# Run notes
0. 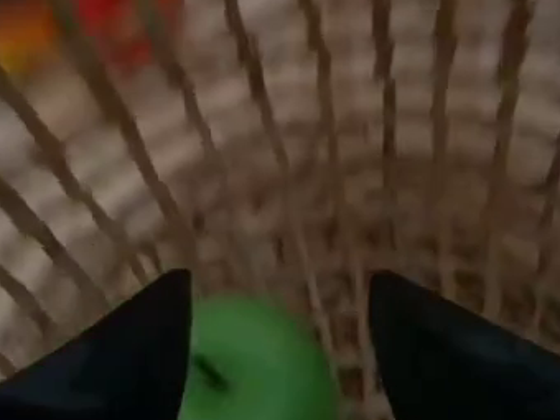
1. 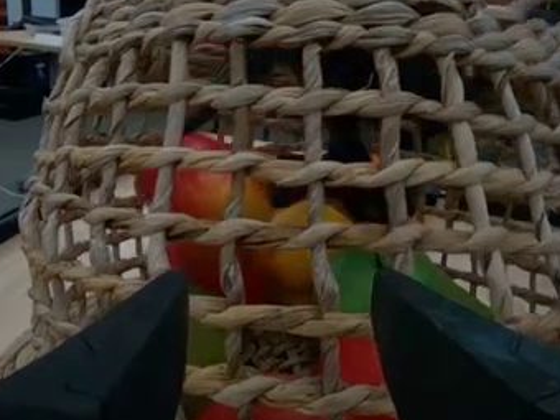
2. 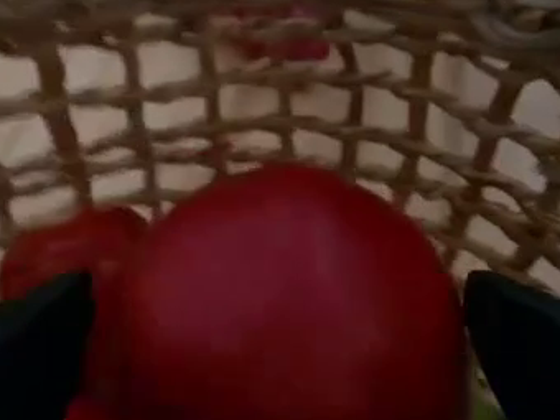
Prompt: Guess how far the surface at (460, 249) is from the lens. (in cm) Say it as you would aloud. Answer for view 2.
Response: Twenty-one centimetres.

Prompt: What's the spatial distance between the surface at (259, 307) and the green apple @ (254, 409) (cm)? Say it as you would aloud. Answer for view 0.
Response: Four centimetres.

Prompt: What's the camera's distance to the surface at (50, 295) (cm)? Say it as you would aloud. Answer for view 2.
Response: Nine centimetres.

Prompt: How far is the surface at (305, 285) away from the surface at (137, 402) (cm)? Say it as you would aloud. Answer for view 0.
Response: Nineteen centimetres.

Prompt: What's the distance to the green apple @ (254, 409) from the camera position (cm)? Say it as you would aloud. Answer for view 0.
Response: Eighteen centimetres.

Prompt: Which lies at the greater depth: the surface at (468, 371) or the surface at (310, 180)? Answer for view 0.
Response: The surface at (310, 180).

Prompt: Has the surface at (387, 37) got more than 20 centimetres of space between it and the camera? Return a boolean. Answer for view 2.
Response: False

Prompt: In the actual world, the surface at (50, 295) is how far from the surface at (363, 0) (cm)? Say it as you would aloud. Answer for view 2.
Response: Eleven centimetres.

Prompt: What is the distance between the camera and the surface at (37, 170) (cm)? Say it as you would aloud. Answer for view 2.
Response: Seventeen centimetres.

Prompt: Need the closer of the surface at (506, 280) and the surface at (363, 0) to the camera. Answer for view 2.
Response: The surface at (506, 280).

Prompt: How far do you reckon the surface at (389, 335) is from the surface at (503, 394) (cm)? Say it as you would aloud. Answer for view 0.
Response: Three centimetres.

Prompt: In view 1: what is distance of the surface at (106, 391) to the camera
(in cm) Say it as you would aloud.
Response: Six centimetres.

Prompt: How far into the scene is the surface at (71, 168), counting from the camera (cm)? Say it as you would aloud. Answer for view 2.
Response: Eighteen centimetres.

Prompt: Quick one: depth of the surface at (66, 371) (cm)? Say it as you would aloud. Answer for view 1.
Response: Six centimetres.

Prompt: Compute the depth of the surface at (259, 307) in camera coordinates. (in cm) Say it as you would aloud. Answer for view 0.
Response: Twenty-one centimetres.

